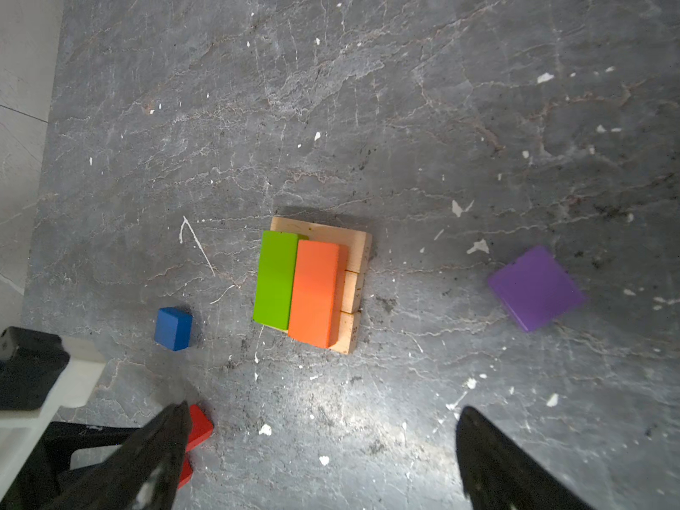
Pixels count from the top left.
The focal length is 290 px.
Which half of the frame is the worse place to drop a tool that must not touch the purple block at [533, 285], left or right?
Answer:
Right
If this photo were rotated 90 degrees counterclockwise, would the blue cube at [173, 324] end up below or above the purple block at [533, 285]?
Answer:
Below
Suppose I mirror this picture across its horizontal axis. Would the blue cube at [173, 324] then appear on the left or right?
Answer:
Left
